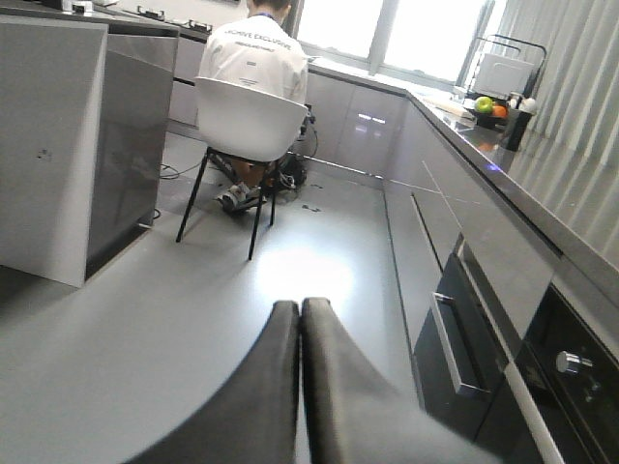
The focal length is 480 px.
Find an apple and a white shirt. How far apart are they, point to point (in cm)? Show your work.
Apple: at (485, 103), depth ≈ 220.3 cm
White shirt: at (250, 52), depth ≈ 200.9 cm
Offset across the image ≈ 107.3 cm
Depth offset = 220.3 − 200.9 = 19.4 cm
Straight-line distance = √(offset across the image² + depth offset²) = √(107.3² + 19.4²) = 109.0 cm
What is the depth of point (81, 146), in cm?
155.2
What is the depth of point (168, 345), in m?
1.55
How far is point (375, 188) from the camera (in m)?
4.08
